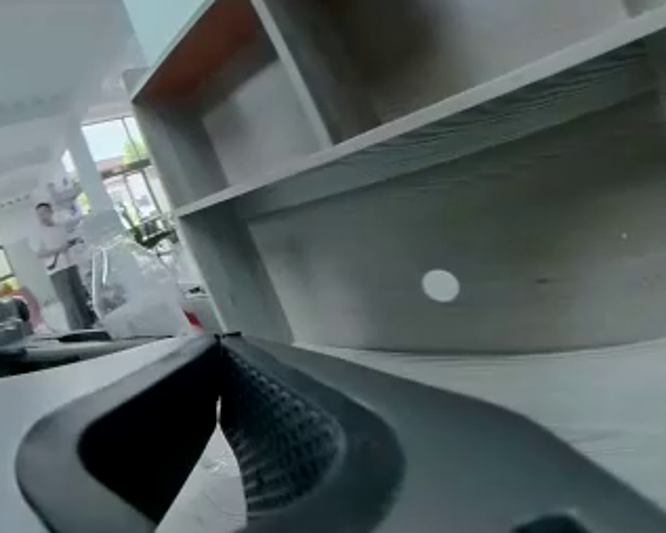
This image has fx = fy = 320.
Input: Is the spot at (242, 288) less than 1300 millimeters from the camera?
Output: Yes
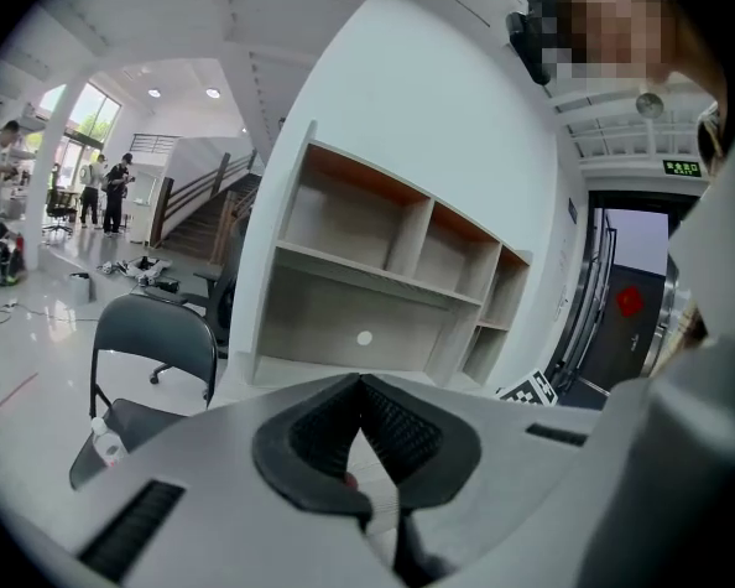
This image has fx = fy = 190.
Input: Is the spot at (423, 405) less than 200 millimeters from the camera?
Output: Yes
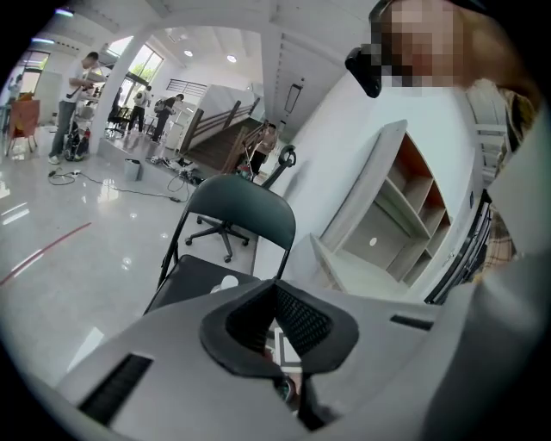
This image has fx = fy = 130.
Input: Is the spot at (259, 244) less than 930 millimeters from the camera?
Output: No
